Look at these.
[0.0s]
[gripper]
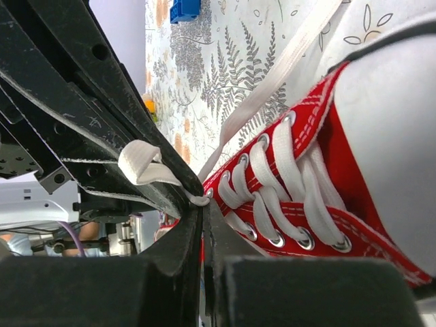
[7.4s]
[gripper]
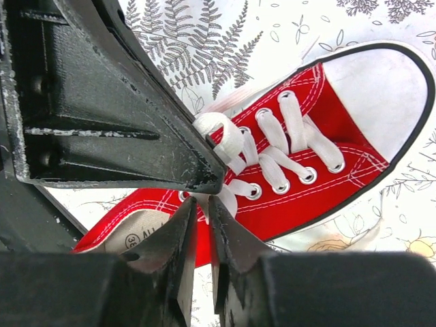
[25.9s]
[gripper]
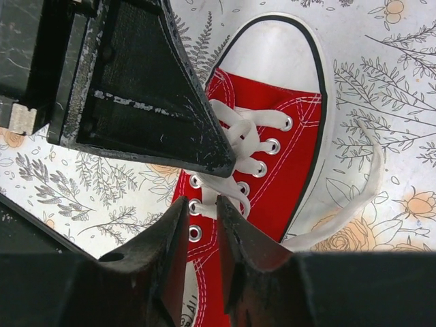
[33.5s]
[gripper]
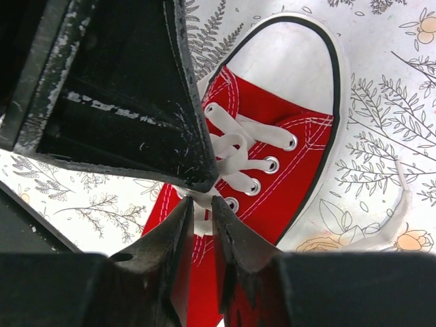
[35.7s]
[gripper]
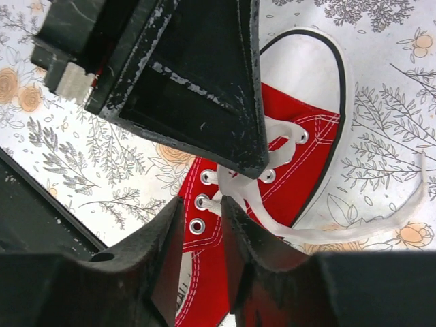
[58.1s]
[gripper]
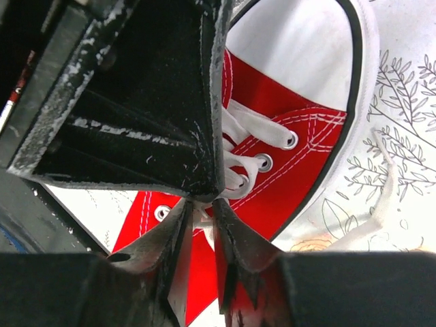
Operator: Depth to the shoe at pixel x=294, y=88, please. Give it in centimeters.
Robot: 13.2 cm.
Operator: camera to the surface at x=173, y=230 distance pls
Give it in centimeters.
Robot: 9.7 cm.
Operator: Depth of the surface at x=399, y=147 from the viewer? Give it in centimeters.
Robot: 16.0 cm.
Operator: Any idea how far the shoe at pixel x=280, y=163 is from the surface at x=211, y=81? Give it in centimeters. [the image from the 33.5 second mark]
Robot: 6.5 cm.
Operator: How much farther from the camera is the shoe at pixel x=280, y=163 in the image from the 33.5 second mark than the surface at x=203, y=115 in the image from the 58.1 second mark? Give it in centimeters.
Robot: 6.8 cm.
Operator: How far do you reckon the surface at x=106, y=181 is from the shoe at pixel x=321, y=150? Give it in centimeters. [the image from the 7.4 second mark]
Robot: 11.1 cm.
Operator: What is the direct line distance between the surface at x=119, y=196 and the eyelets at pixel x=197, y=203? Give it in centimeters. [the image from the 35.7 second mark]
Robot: 10.8 cm.
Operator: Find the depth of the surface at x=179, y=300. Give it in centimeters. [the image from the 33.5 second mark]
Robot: 8.2 cm.
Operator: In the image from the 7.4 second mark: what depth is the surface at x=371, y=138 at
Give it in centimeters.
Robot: 16.1 cm.
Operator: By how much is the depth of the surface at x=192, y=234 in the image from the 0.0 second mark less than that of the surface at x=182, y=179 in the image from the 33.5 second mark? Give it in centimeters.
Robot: 3.3 cm.
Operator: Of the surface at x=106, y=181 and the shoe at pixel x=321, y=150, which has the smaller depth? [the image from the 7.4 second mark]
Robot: The surface at x=106, y=181.
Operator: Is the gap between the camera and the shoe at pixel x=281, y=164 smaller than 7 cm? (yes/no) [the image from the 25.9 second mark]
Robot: No.
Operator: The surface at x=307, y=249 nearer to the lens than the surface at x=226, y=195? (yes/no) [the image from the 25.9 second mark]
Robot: No.
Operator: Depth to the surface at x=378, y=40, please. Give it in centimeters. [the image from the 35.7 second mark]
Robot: 22.0 cm.
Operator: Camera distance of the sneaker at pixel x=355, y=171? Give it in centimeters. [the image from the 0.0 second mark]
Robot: 8.9 cm.
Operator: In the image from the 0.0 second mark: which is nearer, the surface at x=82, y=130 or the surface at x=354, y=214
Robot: The surface at x=354, y=214.
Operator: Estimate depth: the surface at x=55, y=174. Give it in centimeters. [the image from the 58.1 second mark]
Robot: 8.0 cm.
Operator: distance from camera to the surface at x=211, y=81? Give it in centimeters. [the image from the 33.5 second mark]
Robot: 18.1 cm.
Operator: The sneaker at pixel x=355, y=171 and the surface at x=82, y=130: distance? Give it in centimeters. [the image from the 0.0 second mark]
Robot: 10.5 cm.
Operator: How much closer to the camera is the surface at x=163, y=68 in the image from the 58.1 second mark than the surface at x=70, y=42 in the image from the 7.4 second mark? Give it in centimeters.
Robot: 2.1 cm.
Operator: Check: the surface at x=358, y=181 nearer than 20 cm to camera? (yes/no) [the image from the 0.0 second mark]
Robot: Yes.
